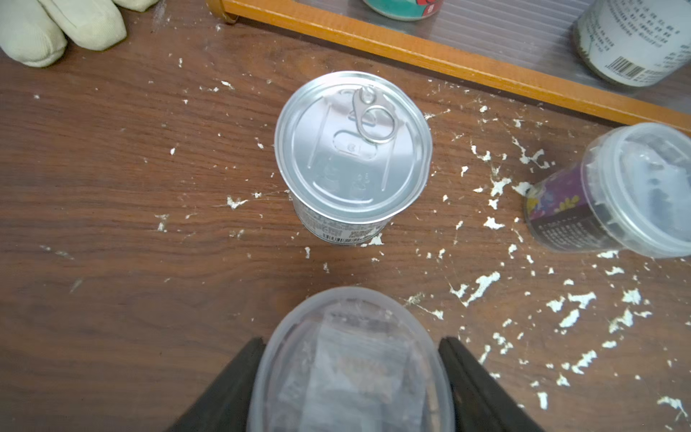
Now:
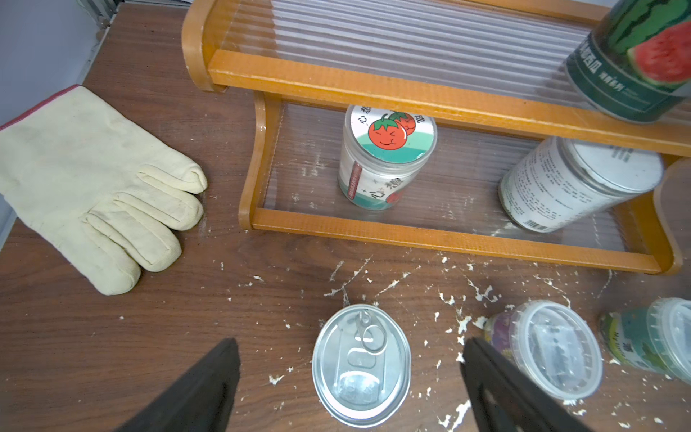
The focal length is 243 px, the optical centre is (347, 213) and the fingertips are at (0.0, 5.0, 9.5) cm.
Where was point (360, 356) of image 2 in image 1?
[354, 142]
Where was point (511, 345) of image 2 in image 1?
[584, 178]
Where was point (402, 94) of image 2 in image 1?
out of view
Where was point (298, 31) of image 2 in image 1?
out of view
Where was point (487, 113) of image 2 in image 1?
out of view
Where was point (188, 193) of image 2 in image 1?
out of view
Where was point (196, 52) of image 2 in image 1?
out of view
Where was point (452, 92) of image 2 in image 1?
out of view
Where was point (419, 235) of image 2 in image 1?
[456, 56]
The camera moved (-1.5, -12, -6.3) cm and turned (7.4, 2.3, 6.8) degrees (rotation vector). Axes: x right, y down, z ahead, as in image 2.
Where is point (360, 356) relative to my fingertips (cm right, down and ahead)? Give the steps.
In image 1: (354, 142)
Lens distortion: small
With the camera's turn undone = (354, 142) rotated by (-7.4, -2.3, -6.8) degrees = (338, 175)
Disparity in y = 175 - 356 = -181 px
Pixels from centre = 175 - 213 = -38 px
Depth = (focal length * move down - pixels from centre * move ahead) / disparity = (243 * (-12) - (-38) * (-6.3)) / (-181) = (-2916 - 239.4) / (-181) = -3155.4 / (-181) = 17.4 cm
Right of the camera ≈ 0.9 cm
Down from the camera ≈ 9.6 cm
From the fingertips = (right, down, depth) - fingertips = (0.9, 9.6, 17.4) - (0.0, 5.0, 9.5) = (0.9, 4.6, 7.9) cm
Would the fingertips close on that exact spot? no
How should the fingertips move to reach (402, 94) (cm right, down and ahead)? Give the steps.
In image 1: out of view, so can't triangulate
Estimated depth ≈ 15.2 cm
Right of the camera ≈ 3.4 cm
Down from the camera ≈ -7.0 cm
From the fingertips = (right, down, depth) - fingertips = (3.4, -7.0, 15.2) - (0.0, 5.0, 9.5) = (3.4, -12.0, 5.7) cm
Would the fingertips close on that exact spot? no
